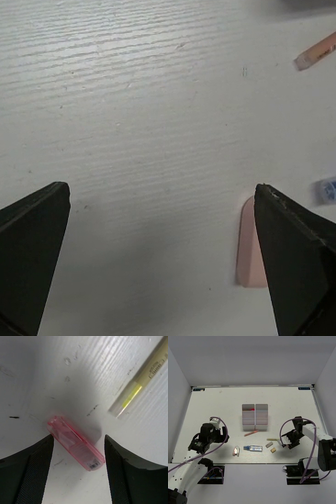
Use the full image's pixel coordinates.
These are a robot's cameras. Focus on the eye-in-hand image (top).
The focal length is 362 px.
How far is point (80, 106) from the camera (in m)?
0.231
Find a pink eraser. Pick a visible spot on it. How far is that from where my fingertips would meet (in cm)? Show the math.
Where the fingertips would meet: pixel (160, 191), depth ≈ 14.9 cm
Pink eraser: pixel (251, 244), depth ≈ 24.6 cm
Ahead = object depth - fingertip depth = 24.6 - 14.9 = 9.7 cm
Right of the fingertips ≈ 5.9 cm
Down from the fingertips ≈ 4.7 cm
Distance = √(ahead² + right² + down²) = √(9.7² + 5.9² + 4.7²) = 12.3 cm
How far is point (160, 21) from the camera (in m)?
0.239
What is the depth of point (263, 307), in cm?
27.2
